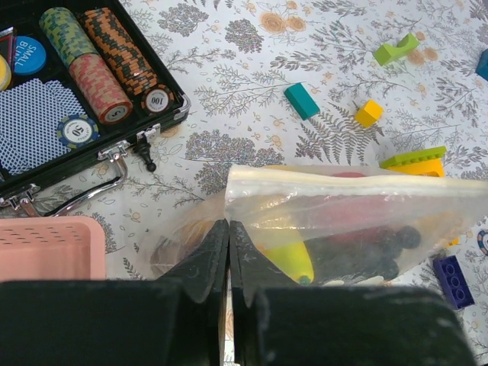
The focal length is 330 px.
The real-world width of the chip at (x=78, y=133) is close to 3.9 centimetres.
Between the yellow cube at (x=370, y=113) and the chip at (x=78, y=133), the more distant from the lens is the yellow cube.
